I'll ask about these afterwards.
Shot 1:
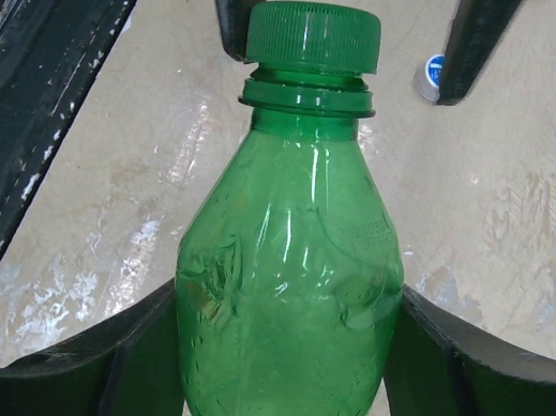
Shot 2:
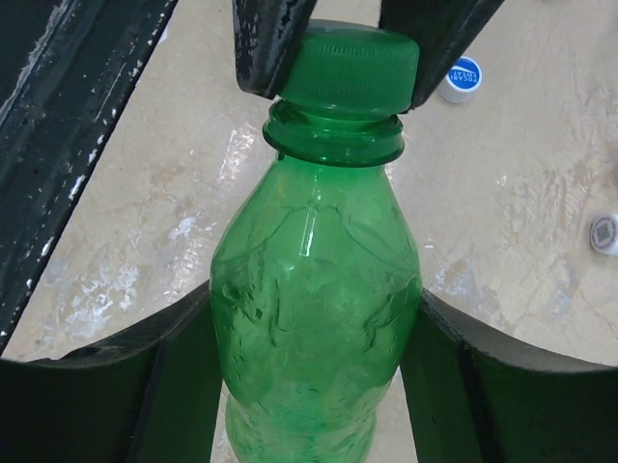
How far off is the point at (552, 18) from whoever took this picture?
Maybe 30.9 cm.

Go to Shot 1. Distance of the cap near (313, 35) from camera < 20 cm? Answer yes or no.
Yes.

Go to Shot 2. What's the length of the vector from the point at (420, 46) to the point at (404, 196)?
roughly 20.3 cm

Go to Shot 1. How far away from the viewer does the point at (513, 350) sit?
Roughly 7.8 cm from the viewpoint.

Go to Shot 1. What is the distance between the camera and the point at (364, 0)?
Looks like 32.0 cm.

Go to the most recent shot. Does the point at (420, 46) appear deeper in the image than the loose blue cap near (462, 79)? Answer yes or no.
No.

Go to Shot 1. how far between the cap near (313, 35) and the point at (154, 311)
Around 7.4 cm.

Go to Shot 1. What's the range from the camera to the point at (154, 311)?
Close to 10.5 cm.

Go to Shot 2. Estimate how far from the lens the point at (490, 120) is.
Roughly 29.1 cm from the viewpoint.

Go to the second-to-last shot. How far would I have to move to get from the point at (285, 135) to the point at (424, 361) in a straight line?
Best guess: 5.9 cm.

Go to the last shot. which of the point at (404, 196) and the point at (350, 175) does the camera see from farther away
The point at (404, 196) is deeper.

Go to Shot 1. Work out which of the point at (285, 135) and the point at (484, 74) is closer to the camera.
The point at (285, 135), by the look of it.

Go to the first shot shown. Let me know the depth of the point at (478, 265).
The depth is 28.5 cm.

